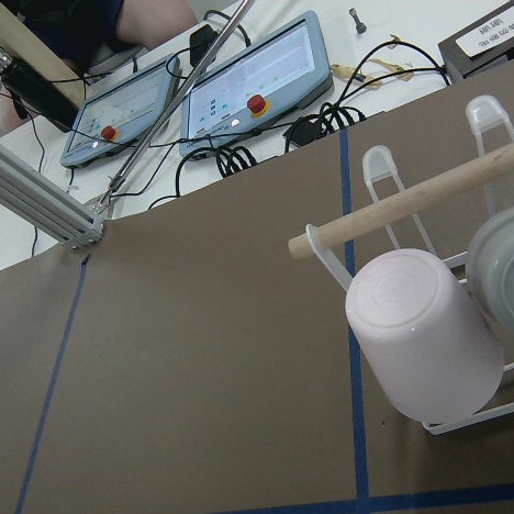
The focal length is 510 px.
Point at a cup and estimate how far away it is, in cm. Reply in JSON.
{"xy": [431, 348], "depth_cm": 24.5}
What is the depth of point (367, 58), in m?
0.74
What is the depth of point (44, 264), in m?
0.77
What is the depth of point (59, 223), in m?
0.68
